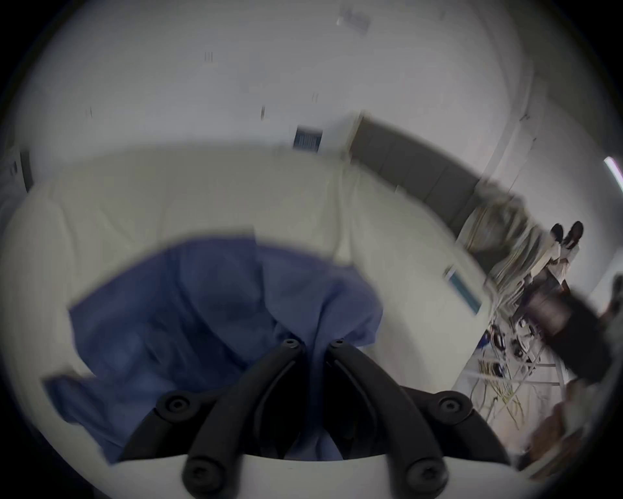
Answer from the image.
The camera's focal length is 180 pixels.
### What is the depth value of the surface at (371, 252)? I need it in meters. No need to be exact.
about 0.40 m

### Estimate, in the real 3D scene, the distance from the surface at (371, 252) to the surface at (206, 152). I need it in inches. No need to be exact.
about 27 in

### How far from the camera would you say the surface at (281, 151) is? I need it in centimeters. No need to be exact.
about 79 cm

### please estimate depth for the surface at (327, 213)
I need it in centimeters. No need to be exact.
about 46 cm

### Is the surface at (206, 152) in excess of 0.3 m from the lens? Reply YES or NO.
YES

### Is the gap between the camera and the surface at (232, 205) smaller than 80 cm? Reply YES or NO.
YES

